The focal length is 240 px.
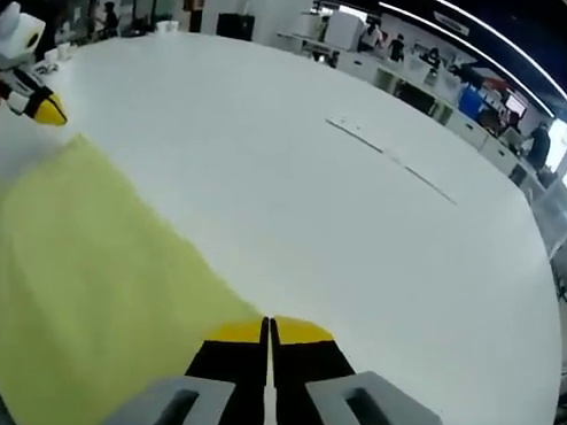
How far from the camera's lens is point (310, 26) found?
6.385 feet

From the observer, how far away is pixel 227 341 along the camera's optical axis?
0.083 m

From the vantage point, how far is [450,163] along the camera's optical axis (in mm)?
488

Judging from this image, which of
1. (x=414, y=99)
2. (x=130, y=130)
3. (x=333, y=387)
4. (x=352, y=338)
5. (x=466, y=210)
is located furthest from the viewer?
(x=414, y=99)

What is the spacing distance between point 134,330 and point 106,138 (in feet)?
0.911

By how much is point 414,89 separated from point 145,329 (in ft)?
10.635

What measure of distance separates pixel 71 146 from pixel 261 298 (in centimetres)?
32.5

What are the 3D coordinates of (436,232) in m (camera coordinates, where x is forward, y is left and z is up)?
(0.283, -0.208, -0.027)

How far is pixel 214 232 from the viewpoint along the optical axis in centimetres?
20.7

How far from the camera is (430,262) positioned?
0.791 feet

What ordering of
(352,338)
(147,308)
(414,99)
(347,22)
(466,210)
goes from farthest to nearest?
(414,99)
(347,22)
(466,210)
(352,338)
(147,308)

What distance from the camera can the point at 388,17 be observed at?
4.129m

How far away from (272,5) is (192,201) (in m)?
2.893

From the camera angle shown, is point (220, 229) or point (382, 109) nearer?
point (220, 229)

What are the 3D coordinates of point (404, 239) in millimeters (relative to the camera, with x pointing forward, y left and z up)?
(257, -141, -31)

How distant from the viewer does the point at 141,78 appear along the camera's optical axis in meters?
0.446

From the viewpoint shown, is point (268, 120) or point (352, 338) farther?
point (268, 120)

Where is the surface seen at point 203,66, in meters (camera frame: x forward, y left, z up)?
(0.572, 0.220, 0.415)

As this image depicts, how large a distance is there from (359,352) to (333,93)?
620mm

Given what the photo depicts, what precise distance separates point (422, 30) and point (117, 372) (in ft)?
22.098

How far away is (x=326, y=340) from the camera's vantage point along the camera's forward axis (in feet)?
0.276

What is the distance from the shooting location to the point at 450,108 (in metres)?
1.672

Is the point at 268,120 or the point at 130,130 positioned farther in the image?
the point at 268,120
